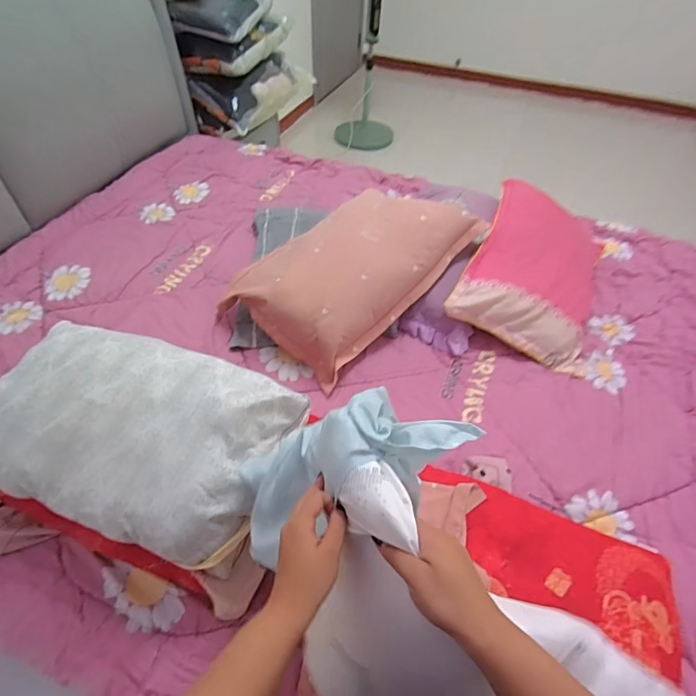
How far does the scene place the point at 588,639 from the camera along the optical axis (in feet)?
1.405

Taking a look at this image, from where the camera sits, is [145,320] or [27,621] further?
[145,320]

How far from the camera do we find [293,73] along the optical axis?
2.162 meters

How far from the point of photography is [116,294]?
1.284 meters

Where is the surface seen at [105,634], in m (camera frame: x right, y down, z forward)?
(-0.416, 0.493, 0.721)

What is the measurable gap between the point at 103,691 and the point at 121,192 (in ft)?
4.992

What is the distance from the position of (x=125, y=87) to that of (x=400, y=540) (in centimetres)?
191.1

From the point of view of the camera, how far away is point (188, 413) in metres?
0.724

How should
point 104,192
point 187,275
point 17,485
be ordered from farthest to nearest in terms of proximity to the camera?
point 104,192, point 187,275, point 17,485

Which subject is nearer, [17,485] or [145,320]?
[17,485]

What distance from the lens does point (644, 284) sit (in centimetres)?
137.0

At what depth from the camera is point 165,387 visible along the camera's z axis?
736mm

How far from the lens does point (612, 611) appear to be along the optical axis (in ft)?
2.363

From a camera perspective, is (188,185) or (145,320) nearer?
(145,320)

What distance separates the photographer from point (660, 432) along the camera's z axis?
102.1 centimetres

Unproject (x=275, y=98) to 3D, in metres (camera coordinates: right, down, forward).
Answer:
(-0.340, -1.162, 2.097)

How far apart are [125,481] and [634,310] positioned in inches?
55.05

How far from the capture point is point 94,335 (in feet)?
2.780

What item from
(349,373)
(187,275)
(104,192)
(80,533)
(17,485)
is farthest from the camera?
(104,192)

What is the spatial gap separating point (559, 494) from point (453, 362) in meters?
0.396

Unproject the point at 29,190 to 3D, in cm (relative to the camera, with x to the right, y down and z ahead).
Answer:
(-102.9, -50.8, 141.5)

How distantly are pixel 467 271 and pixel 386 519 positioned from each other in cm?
92.8

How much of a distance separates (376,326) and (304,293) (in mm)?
205
